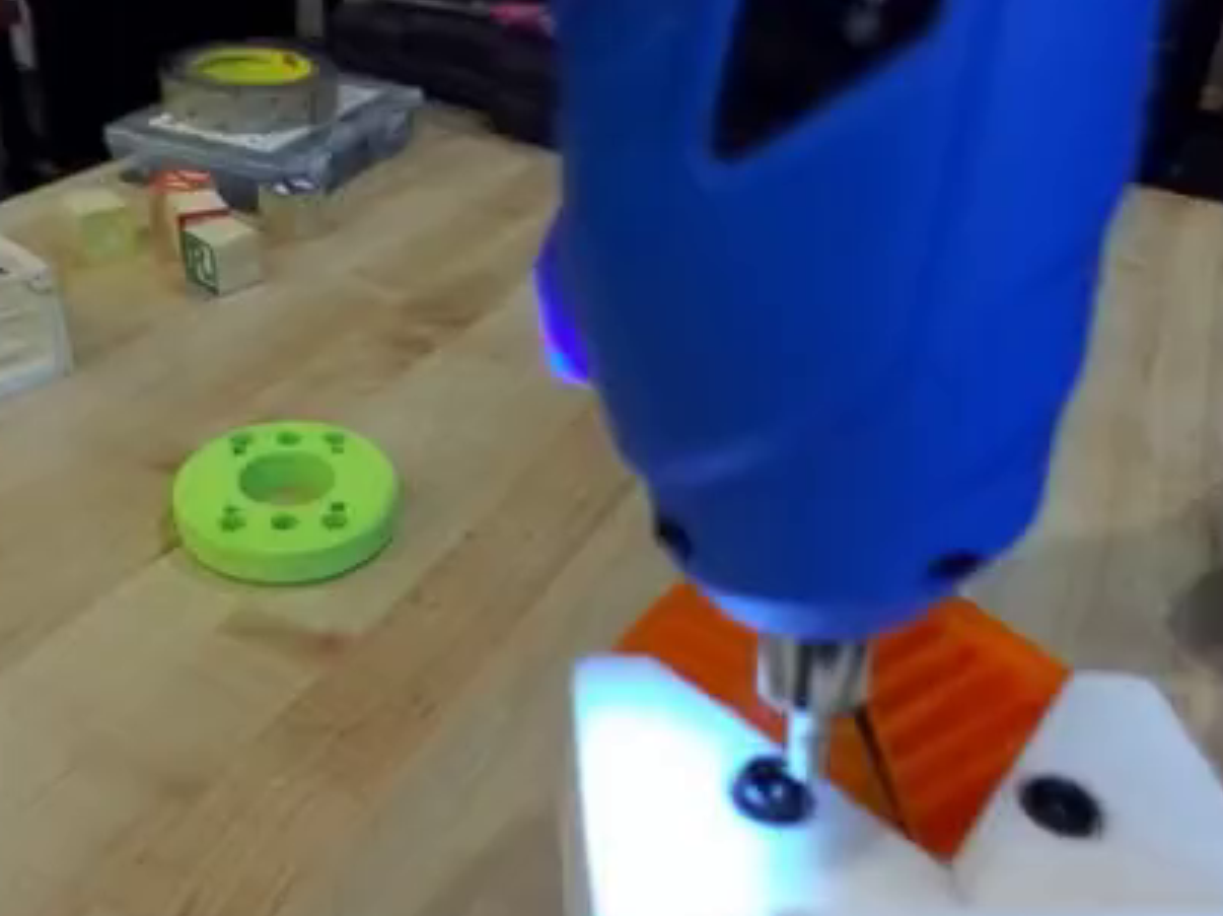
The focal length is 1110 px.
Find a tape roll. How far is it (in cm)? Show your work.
Location: (238, 86)
Edge pixels: (162, 88), (333, 88)
Apparent size = 333 - 162 = 171 px
Real size ~ 10.8 cm
Distance = focal length * real size / apparent size = 1110 * 10.8 / 171 = 70.1 cm
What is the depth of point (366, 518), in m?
0.425
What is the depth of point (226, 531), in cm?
41.7
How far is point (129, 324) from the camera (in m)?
0.570
